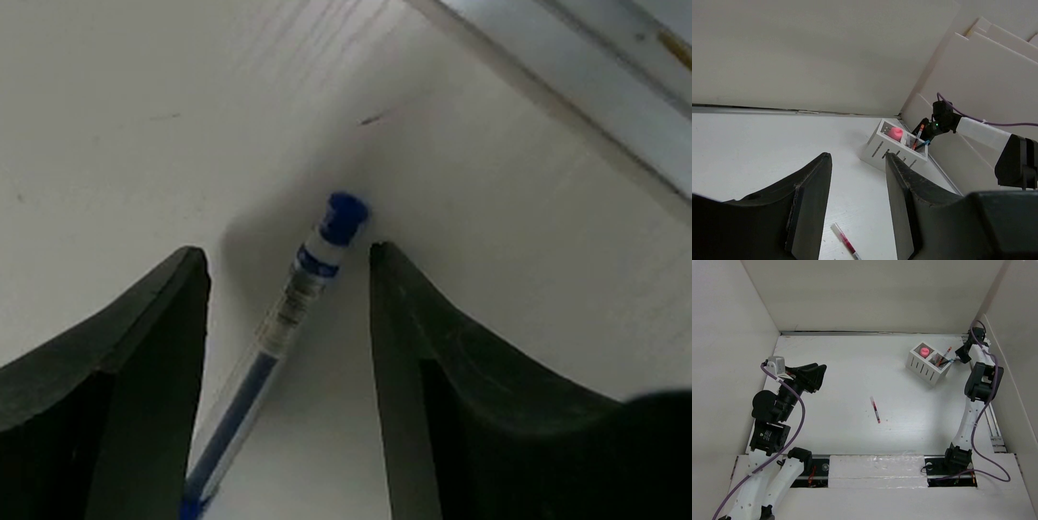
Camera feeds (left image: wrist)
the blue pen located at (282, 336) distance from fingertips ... 2.4 cm
